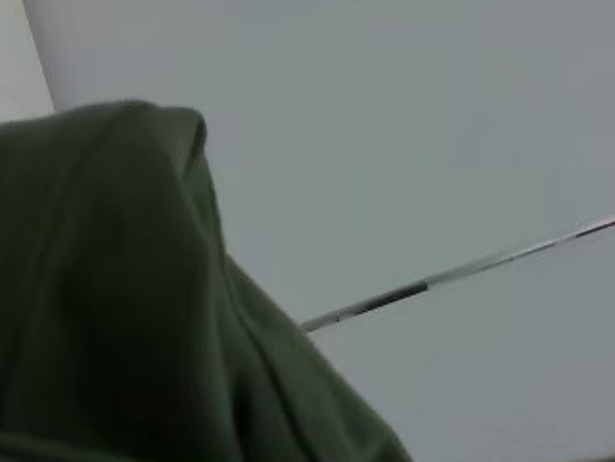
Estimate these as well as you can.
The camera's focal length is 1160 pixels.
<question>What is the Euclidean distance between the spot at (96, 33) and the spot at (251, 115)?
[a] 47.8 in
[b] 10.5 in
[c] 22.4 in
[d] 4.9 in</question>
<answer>d</answer>
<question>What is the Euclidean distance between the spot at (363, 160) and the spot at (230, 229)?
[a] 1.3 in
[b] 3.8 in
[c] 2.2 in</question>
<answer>b</answer>
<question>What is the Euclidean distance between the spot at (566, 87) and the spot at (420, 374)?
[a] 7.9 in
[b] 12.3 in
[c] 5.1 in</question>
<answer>a</answer>
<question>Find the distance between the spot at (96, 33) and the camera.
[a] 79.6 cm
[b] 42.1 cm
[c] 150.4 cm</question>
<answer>a</answer>
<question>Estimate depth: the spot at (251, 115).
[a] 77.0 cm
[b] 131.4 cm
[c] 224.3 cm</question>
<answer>a</answer>
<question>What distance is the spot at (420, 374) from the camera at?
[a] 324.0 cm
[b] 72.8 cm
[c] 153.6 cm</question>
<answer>b</answer>
